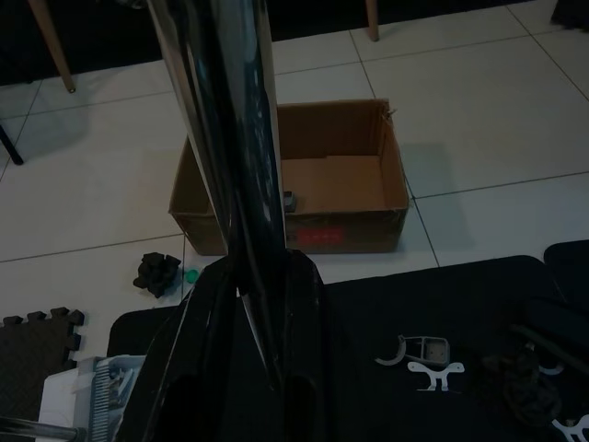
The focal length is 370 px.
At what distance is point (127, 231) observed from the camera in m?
0.974

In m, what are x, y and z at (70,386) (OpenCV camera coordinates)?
(-0.436, 0.311, 0.707)

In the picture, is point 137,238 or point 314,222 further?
point 137,238

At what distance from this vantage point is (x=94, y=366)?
70.9cm

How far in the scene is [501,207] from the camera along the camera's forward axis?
92.0 centimetres

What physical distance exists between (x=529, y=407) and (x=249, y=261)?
79.9cm

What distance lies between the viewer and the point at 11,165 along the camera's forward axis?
45.01 inches

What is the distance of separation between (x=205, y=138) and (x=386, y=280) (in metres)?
0.814

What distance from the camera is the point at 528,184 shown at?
94.6 centimetres

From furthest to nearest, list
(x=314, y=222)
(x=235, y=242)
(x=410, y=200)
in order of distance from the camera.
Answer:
(x=410, y=200)
(x=314, y=222)
(x=235, y=242)

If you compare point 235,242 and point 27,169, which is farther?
point 27,169

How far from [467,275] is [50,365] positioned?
3.077 feet

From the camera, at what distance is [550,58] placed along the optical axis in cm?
118.8

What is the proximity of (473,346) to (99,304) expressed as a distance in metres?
0.843

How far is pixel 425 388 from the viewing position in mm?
730

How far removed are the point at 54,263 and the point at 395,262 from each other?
858 millimetres

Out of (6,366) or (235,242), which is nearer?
(235,242)

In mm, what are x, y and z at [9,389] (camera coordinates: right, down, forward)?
(-605, 346, 776)

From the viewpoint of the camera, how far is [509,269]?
83.9cm

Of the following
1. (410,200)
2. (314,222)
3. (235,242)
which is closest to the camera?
(235,242)

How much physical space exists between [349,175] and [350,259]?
0.786 feet

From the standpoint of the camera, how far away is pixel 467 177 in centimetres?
97.4

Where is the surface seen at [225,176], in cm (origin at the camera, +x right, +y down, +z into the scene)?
(-1.5, -1.0, 7.5)
